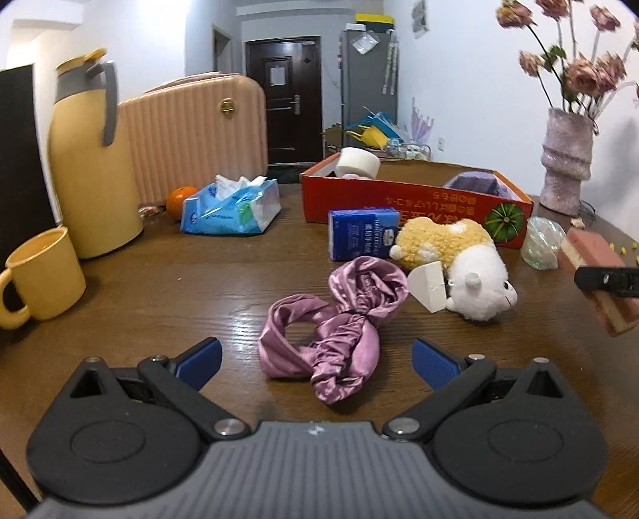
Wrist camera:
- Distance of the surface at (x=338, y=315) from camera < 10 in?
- Yes.
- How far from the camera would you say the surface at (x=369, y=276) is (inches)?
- Roughly 8.5 in.
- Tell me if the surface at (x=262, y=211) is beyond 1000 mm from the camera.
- No.
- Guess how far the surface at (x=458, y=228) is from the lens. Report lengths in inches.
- Depth: 10.6 in.
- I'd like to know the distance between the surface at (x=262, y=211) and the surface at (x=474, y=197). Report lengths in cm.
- That's roughly 28.4 cm.
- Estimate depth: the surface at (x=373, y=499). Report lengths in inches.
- About 1.5 in.
